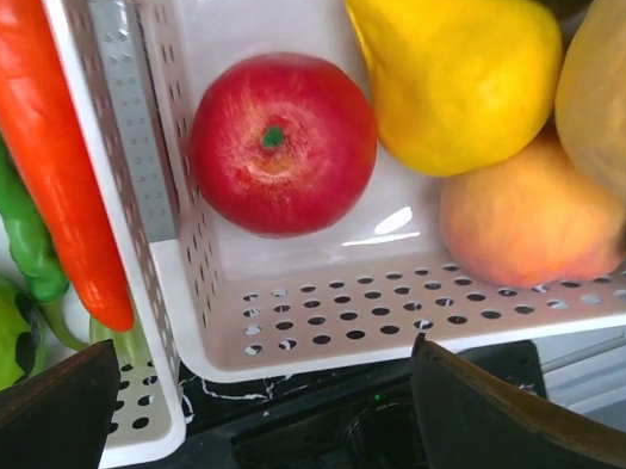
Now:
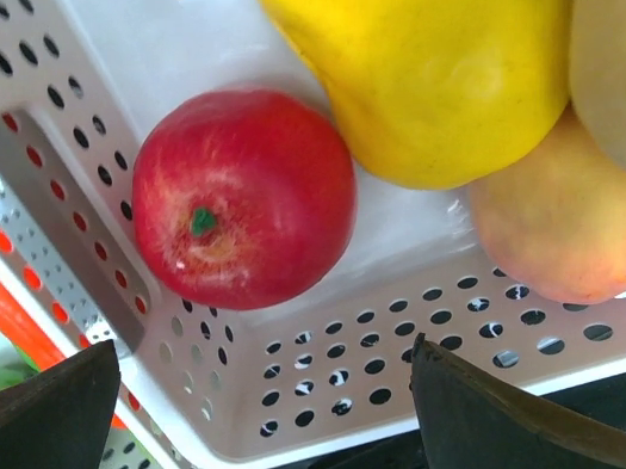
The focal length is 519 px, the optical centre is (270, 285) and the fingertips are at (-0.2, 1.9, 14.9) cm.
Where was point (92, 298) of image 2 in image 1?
[163, 176]
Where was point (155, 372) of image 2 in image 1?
[184, 262]
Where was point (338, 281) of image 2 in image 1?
[314, 255]
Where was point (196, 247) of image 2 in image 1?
[257, 160]
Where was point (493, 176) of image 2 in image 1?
[476, 173]
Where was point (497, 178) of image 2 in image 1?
[477, 177]
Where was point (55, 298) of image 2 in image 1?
[129, 167]
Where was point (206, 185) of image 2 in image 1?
[286, 109]
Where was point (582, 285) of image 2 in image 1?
[524, 267]
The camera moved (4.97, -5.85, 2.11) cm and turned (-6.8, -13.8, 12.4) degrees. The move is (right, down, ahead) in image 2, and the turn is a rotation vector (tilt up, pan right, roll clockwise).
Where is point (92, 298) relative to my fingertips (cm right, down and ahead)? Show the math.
Match in image 1: (163, 176)
Lens distortion: small
Without the rotation = (163, 176) rotated by (6.8, 13.8, -12.4) degrees = (260, 126)
Shift in y = 126 - 298 = -172 px
Pixels from centre = 126 - 285 = -159 px
Depth = (focal length * move down - pixels from centre * move ahead) / shift = (519 * (-5.85) - (-159) * 2.11) / (-172) = (-3036.15 - (-335.49)) / (-172) = -2700.66 / (-172) = 15.7 cm
Right of the camera = (x - centre x) * depth / focal length = (92 - 270) * 15.7 / 519 = -5.4 cm
Down from the camera = (y - centre y) * depth / focal length = (298 - 285) * 15.7 / 519 = 0.4 cm
Offset = (right, down, depth) - fingertips = (-5.4, 0.4, 15.7) - (-0.2, 1.9, 14.9) = (-5.2, -1.5, 0.8) cm
Between the fingers? no
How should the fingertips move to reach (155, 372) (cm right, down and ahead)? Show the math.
Match in image 1: (184, 262)
Lens distortion: small
Without the rotation = (184, 262) rotated by (6.8, 13.8, -12.4) degrees = (299, 206)
Shift in y = 206 - 372 = -166 px
Pixels from centre = 206 - 285 = -79 px
Depth = (focal length * move down - pixels from centre * move ahead) / shift = (519 * (-5.85) - (-79) * 2.11) / (-166) = (-3036.15 - (-166.69)) / (-166) = -2869.46 / (-166) = 17.3 cm
Right of the camera = (x - centre x) * depth / focal length = (155 - 270) * 17.3 / 519 = -3.8 cm
Down from the camera = (y - centre y) * depth / focal length = (372 - 285) * 17.3 / 519 = 2.9 cm
Offset = (right, down, depth) - fingertips = (-3.8, 2.9, 17.3) - (-0.2, 1.9, 14.9) = (-3.6, 1.0, 2.4) cm
Between the fingers? no
